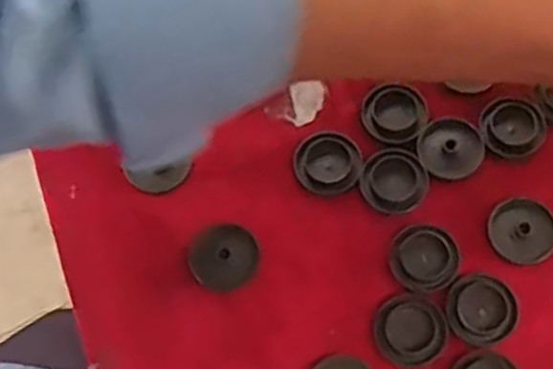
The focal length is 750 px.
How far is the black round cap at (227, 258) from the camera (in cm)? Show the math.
Opposite edges: (187, 258), (259, 258)
Actual size ≈ 3.5 cm
Size in the image = 259 − 187 = 72 px
Depth = focal length × actual size / size in the image = 750 × 3.5 / 72 = 36.5 cm
